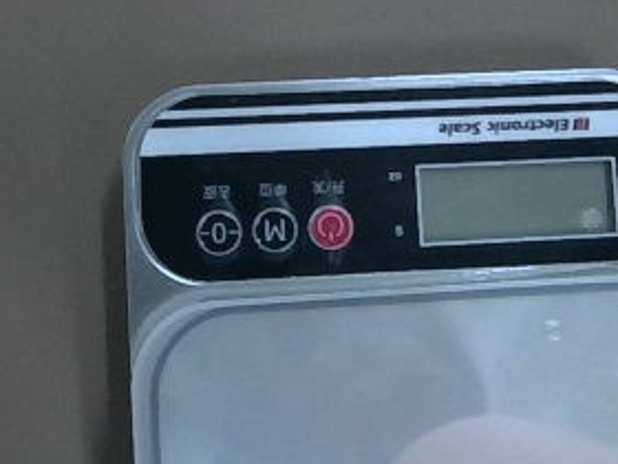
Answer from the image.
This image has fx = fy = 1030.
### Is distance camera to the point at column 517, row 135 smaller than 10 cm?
No.

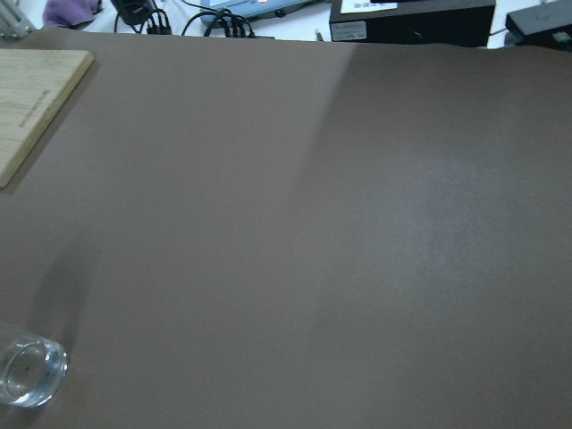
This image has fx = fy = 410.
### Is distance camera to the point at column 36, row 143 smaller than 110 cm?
Yes.

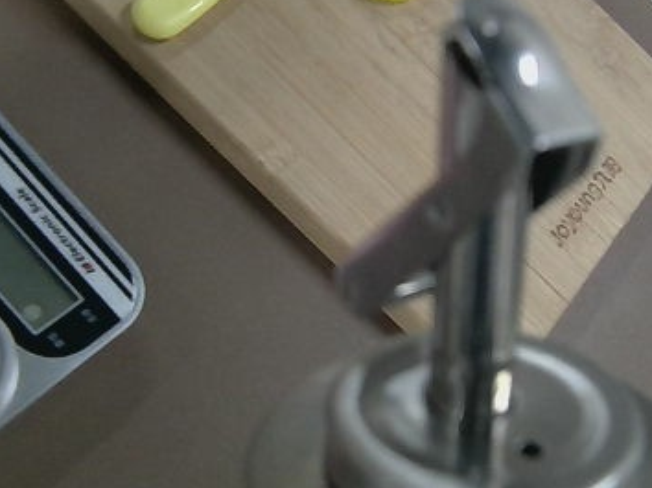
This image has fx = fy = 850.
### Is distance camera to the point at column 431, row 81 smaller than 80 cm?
Yes.

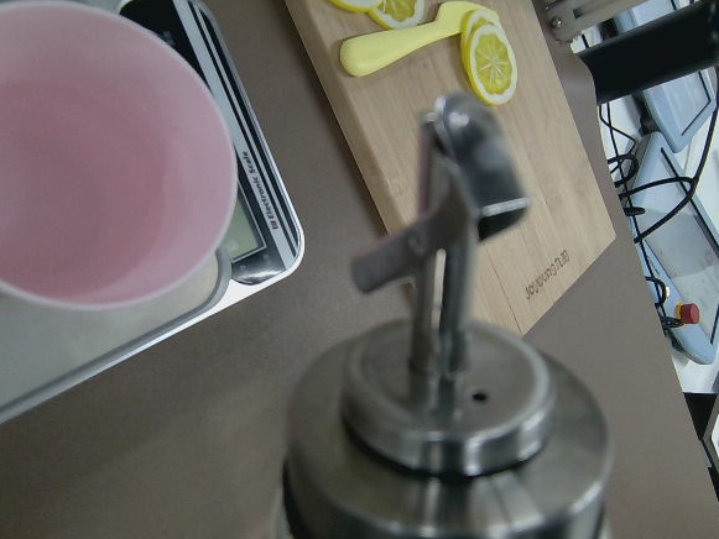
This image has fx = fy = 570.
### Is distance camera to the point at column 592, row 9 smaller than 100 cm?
Yes.

